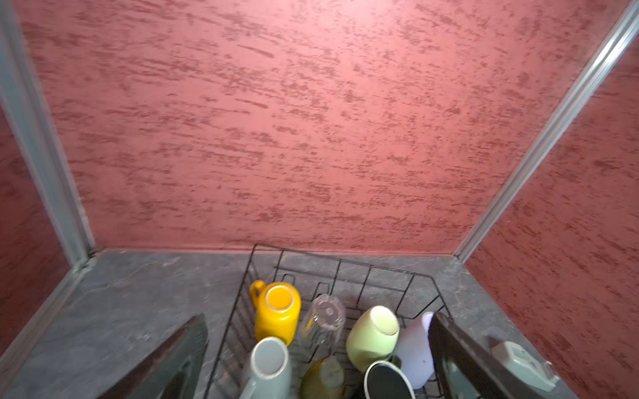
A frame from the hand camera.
- From where the fingers are now, what move reaches the pale green mug located at (371, 339)? Give all three directions. Don't use digits.
- right four inches, then down twelve inches, then forward eight inches
- Tell me the horizontal and vertical moves to align the end effector with the lilac tumbler located at (413, 353). Don't use digits.
- right seven inches, then down fourteen inches
- Does the yellow mug located at (276, 298) lie closer than 10 inches to the tips of the claw?
- nope
- How far in front of the end effector tip, along its axis, is the lilac tumbler located at (413, 353)? Don't use digits.
- seven inches
